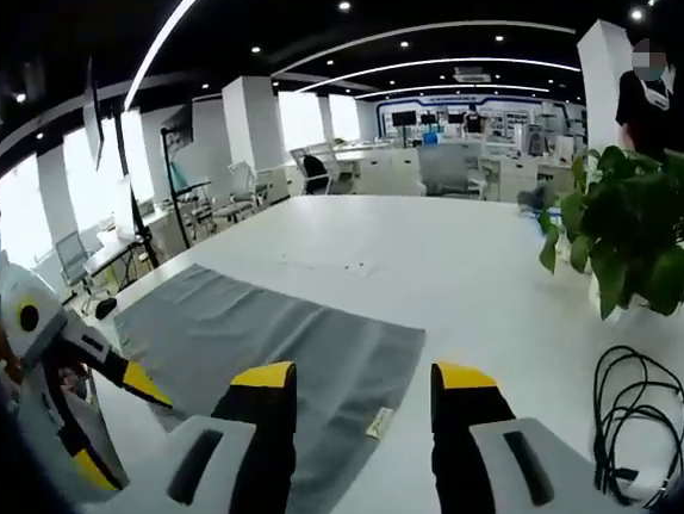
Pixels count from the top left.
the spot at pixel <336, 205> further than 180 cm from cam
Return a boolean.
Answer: False
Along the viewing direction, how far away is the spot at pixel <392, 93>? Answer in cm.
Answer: 569.5 cm.
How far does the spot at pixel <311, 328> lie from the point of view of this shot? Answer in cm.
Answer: 39.3 cm.
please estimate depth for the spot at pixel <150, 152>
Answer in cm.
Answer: 342.0 cm.
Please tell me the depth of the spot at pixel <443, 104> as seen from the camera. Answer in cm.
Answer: 536.8 cm.
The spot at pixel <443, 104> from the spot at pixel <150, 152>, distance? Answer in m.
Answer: 6.856 m.
